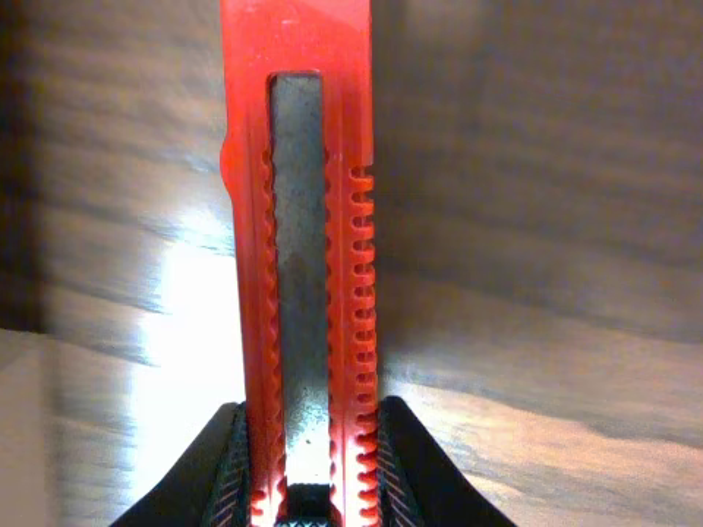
Determine the additional camera distance of the surface at (574, 483) over the surface at (283, 133). I need it in centimetres. Format: JSON
Answer: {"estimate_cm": 4}
Which is further into the scene, the surface at (358, 63) or the surface at (107, 482)? Format: JSON
Answer: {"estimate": "surface at (107, 482)"}
Depth estimate for the surface at (418, 352), please. I need it in centimetres. Format: JSON
Answer: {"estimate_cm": 11}
Determine whether the surface at (514, 265) is located at a distance greater than 6 centimeters from the camera. Format: JSON
Answer: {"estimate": true}
